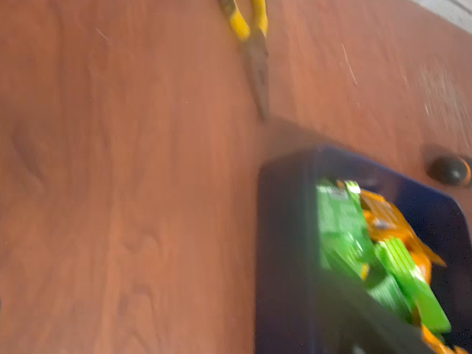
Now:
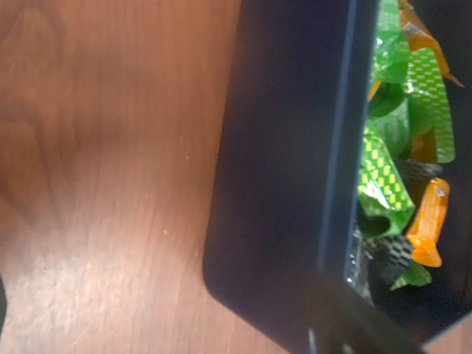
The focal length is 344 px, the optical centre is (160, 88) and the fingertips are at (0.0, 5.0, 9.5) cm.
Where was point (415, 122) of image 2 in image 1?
[408, 294]
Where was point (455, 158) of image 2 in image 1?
[452, 329]
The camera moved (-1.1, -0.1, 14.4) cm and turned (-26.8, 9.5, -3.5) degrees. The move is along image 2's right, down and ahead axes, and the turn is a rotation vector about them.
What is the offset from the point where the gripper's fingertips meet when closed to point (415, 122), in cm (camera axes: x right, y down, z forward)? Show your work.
Match in image 1: (408, 294)
Lens distortion: small
Without the rotation = (408, 294) rotated by (26.8, -9.5, 3.5) degrees = (297, 114)
Shift in x = 297 - 415 = -118 px
Pixels from centre = 297 - 160 = 137 px
Depth = (focal length · move right - pixels from centre · move ahead) / shift = (344 · (-1.1) - 137 · 14.4) / (-118) = (-378.4 - 1972.8) / (-118) = -2351.2 / (-118) = 19.9 cm
Right of the camera ≈ 14.8 cm
Down from the camera ≈ 1.8 cm
From the fingertips = (right, down, depth) - fingertips = (14.8, 1.8, 19.9) - (0.0, 5.0, 9.5) = (14.8, -3.2, 10.4) cm
Would the fingertips close on that exact spot? no
